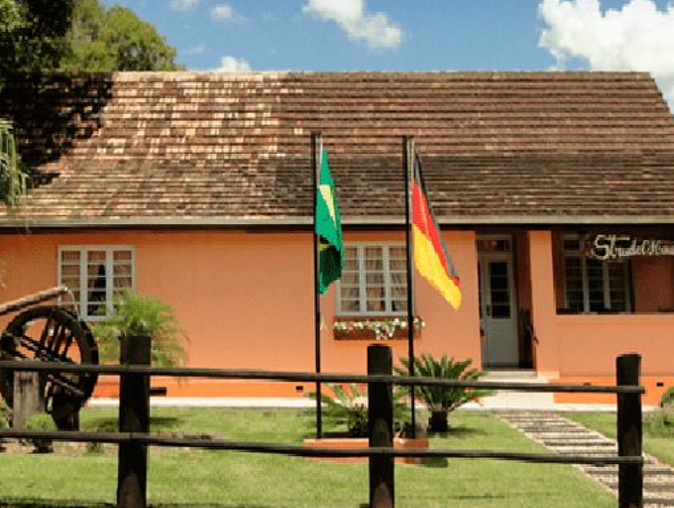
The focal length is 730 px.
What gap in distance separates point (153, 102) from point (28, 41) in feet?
11.4

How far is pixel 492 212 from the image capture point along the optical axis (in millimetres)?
12935

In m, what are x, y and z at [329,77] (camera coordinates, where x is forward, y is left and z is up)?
(16.73, 0.17, 4.09)

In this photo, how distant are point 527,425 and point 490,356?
462 centimetres

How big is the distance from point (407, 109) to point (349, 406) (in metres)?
9.13

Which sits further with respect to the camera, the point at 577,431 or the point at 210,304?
the point at 210,304

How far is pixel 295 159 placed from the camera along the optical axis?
1446 cm

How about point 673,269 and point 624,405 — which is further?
point 673,269

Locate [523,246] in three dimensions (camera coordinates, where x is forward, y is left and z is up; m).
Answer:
(14.39, -3.69, 0.16)

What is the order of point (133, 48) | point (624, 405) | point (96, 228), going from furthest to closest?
point (133, 48), point (96, 228), point (624, 405)

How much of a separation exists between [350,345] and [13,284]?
620 cm

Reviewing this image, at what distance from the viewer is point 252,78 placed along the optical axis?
54.5 ft

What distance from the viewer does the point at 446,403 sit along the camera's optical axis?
9492 mm

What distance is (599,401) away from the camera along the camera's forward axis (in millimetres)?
12809

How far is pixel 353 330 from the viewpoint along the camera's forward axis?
42.8ft

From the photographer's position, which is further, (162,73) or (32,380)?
(162,73)

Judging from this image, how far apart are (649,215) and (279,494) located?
9.50 metres

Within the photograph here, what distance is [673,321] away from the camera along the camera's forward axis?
42.9 ft

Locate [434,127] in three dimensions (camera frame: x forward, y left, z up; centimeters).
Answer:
(1553, -209, 271)

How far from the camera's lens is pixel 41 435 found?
208 inches

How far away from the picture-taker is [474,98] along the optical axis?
16.4m

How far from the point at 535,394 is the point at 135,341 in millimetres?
9133

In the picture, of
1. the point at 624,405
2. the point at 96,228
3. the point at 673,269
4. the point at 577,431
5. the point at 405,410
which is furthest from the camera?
the point at 673,269
